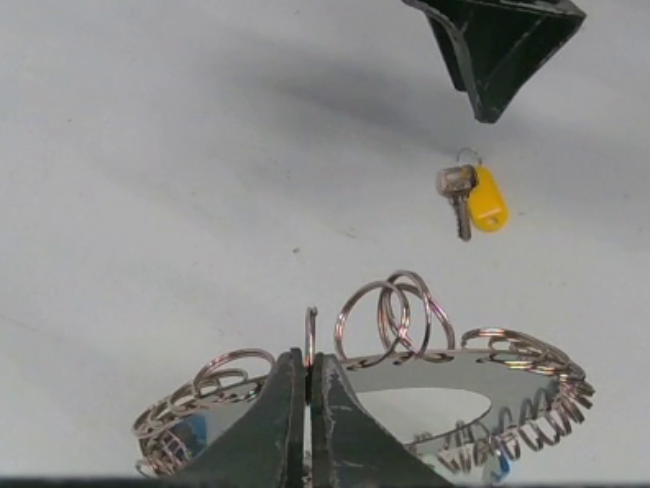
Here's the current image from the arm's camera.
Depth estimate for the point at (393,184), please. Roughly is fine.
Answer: 17 in
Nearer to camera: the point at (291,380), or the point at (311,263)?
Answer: the point at (291,380)
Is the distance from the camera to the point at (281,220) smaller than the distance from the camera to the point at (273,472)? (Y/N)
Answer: N
